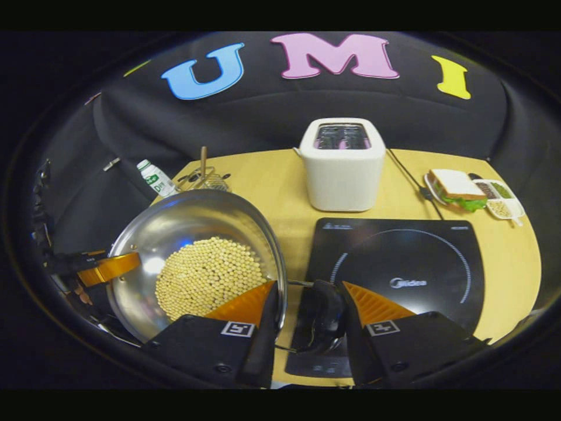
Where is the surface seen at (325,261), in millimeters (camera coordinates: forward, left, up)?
(222, -59, -77)

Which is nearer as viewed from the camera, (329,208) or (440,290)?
(440,290)

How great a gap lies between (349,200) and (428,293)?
208 mm

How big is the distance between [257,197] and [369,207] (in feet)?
0.817

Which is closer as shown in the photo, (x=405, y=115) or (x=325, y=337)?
(x=325, y=337)

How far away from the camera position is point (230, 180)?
19.74 inches

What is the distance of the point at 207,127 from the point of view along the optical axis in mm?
635

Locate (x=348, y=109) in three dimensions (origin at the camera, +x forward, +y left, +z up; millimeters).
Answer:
(453, -203, 388)

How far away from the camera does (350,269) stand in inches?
7.93

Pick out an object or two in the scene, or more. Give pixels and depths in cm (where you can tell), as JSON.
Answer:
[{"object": "sandwich", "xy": [456, 188]}, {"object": "pot", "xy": [190, 222], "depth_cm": 22.9}, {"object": "small snack tray", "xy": [500, 201]}, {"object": "white toaster", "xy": [342, 166], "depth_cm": 21.5}, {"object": "black induction cooktop", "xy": [400, 269], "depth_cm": 17.6}]

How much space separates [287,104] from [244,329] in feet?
2.128

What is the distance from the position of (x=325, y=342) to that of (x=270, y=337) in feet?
0.141

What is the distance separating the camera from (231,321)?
75 millimetres

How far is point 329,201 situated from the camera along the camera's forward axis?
0.293 m

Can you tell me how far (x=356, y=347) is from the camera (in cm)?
5.0

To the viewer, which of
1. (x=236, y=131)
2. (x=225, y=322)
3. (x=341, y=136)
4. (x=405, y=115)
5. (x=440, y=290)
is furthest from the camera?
(x=236, y=131)

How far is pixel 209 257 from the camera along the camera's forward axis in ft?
0.696

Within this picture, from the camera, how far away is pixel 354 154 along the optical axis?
7.74 inches
